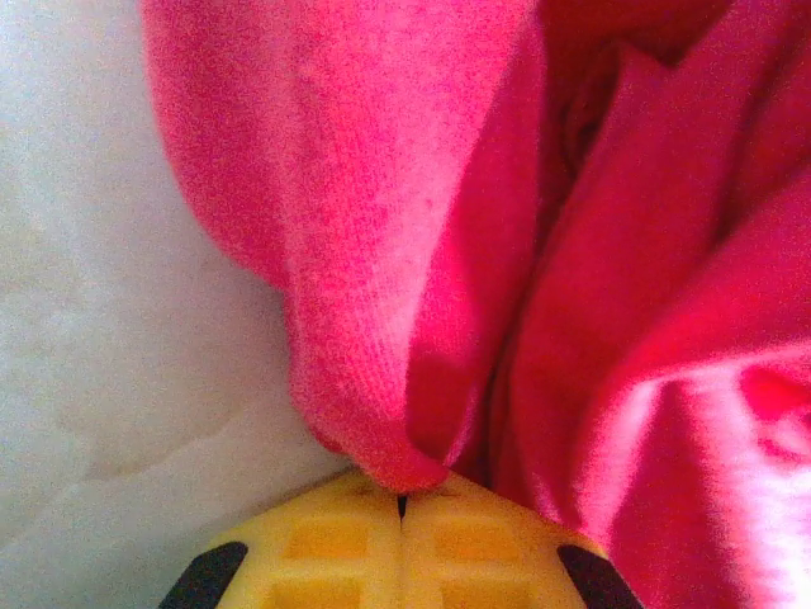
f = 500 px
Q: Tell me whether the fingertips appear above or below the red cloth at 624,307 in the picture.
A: The fingertips appear below the red cloth at 624,307 in the picture.
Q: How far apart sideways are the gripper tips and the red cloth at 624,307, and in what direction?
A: Should be 3.0 cm right.
